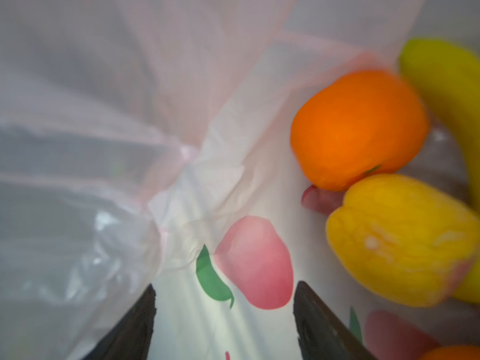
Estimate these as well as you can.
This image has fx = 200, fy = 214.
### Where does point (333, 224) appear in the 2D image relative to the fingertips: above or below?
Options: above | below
above

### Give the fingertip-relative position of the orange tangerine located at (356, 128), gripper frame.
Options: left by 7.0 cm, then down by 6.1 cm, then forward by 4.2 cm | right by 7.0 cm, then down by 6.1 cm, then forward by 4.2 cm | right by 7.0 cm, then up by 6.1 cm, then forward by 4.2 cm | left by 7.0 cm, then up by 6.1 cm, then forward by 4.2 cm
right by 7.0 cm, then up by 6.1 cm, then forward by 4.2 cm

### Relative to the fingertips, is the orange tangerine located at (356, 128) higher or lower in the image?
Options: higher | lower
higher

